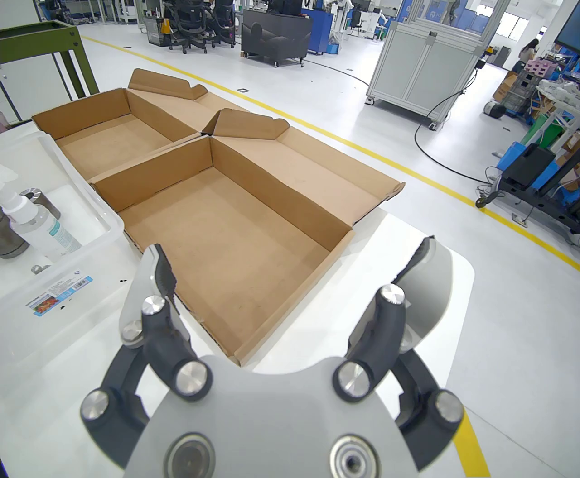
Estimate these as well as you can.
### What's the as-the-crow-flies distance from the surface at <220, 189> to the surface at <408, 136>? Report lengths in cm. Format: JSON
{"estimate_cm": 243.7}

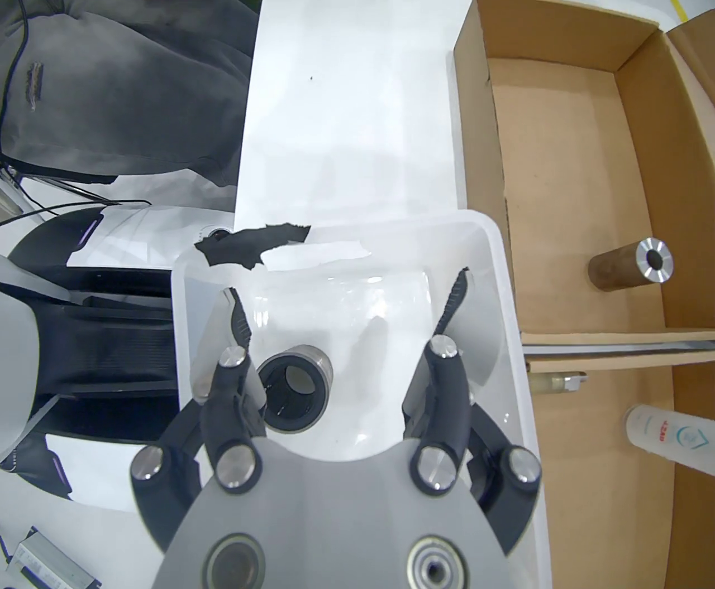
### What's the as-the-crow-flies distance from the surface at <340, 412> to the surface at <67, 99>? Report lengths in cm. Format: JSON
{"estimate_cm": 53.5}

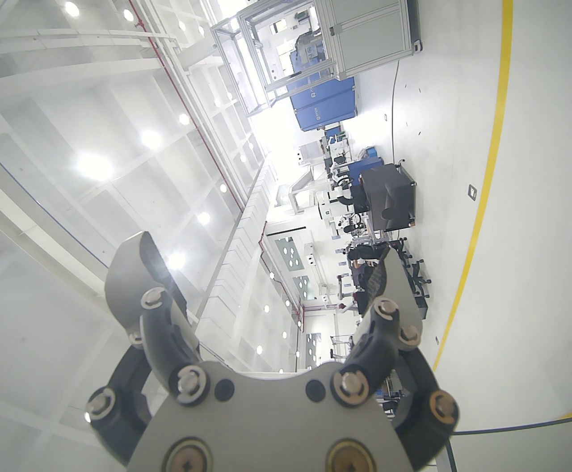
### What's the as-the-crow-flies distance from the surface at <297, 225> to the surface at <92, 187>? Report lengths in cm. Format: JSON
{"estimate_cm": 490.6}

